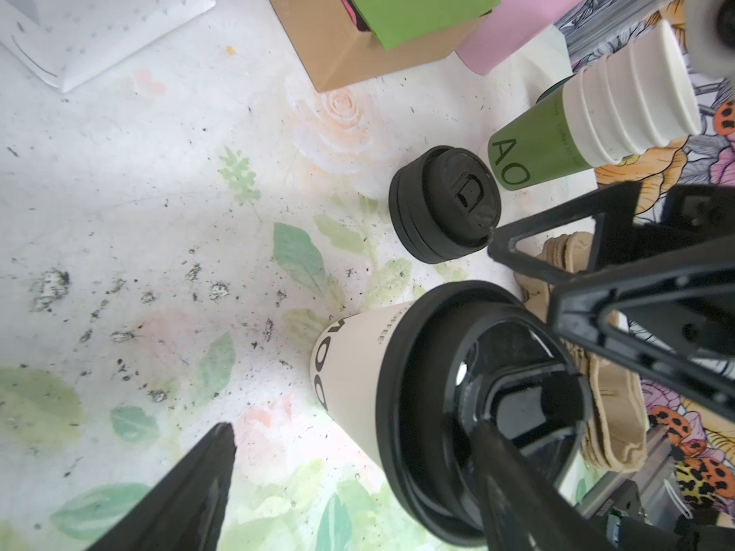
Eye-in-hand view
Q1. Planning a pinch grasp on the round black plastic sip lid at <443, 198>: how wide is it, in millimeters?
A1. 94mm

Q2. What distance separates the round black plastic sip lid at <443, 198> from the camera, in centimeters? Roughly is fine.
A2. 23cm

